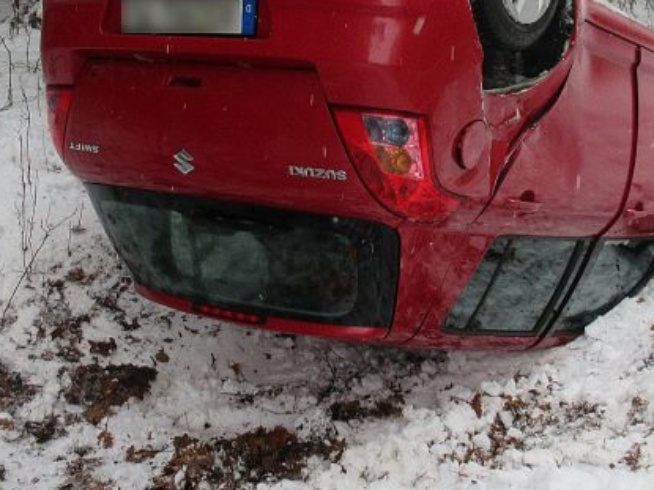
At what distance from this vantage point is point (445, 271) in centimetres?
285

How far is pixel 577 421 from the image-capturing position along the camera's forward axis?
11.2 feet

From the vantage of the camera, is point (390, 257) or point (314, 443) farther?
point (314, 443)

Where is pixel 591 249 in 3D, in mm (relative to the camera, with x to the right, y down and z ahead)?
(1072, 15, 3480)

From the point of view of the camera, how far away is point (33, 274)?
426 centimetres

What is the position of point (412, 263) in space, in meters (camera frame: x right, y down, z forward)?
(0.27, 0.05, 2.72)

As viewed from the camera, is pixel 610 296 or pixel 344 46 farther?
pixel 610 296

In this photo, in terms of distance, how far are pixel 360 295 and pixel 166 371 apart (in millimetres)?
1450

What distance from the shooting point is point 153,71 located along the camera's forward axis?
261cm

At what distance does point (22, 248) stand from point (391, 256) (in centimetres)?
235

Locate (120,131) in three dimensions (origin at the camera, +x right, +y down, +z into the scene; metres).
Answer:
(-0.63, -0.36, 2.74)

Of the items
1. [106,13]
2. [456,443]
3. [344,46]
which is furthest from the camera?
[456,443]

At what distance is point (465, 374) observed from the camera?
3779 mm

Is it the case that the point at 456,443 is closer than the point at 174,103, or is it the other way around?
the point at 174,103

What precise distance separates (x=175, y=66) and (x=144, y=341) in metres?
1.80

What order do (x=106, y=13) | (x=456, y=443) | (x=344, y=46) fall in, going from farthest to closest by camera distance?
(x=456, y=443) > (x=106, y=13) > (x=344, y=46)

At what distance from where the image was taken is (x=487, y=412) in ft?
11.6

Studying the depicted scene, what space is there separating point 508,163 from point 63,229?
2.60 meters

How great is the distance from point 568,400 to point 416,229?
4.41 feet

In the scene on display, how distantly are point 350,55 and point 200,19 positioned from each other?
0.48 m

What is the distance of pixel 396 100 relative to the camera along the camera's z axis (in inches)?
89.8

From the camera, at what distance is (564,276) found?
341cm

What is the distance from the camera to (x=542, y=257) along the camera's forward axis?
3.23m
